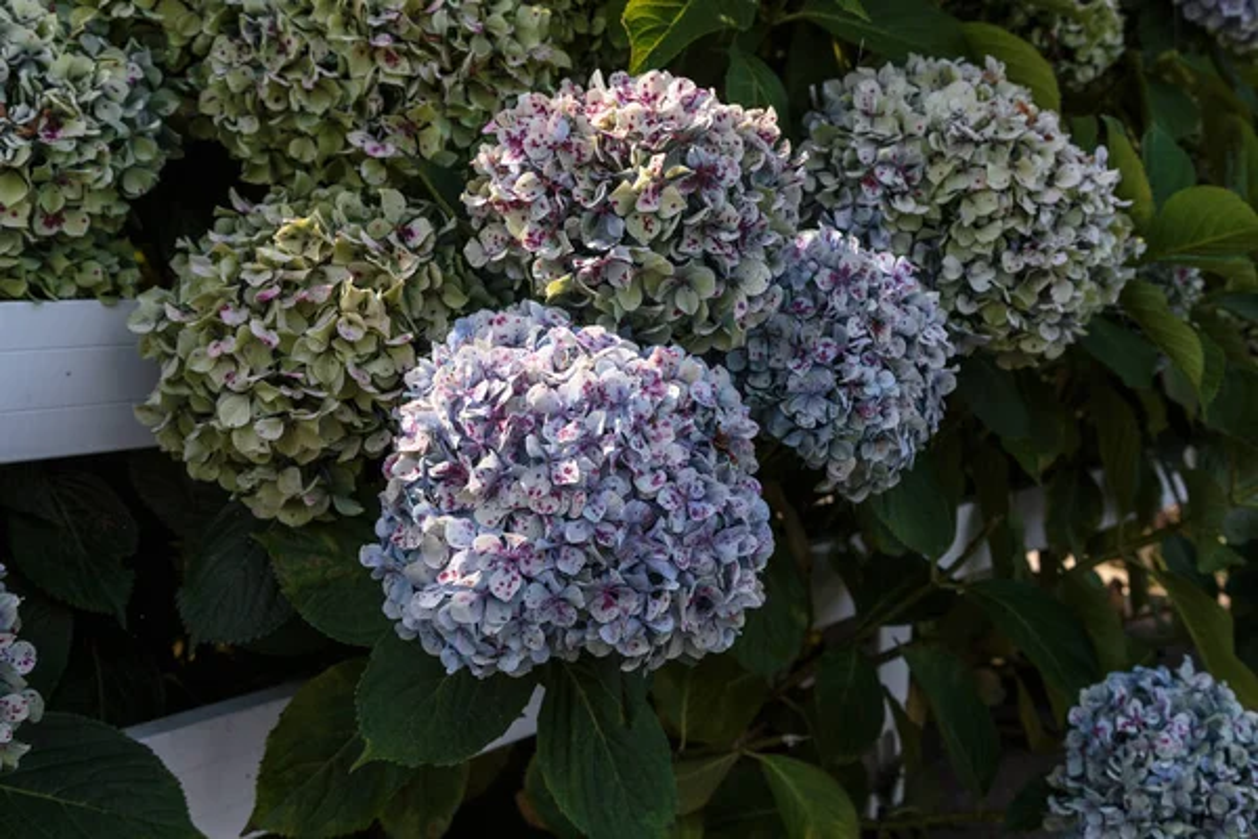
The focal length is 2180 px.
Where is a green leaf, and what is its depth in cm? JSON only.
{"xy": [430, 707], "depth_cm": 98.3}
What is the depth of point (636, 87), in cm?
104.2
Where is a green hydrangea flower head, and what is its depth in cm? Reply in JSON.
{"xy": [298, 342], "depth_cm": 105.2}
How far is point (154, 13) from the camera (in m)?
1.17
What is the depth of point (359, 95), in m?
1.15
